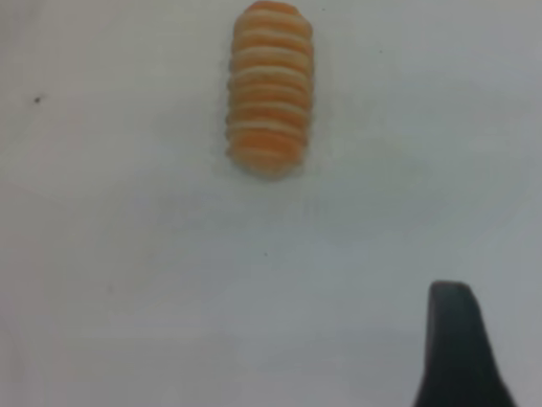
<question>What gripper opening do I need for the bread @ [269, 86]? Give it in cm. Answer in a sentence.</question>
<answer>A gripper closing on the bread @ [269, 86] needs an opening of about 6.2 centimetres.</answer>
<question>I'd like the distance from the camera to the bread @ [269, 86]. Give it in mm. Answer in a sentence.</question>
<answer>Along the camera's viewing axis, the bread @ [269, 86] is 453 millimetres out.</answer>
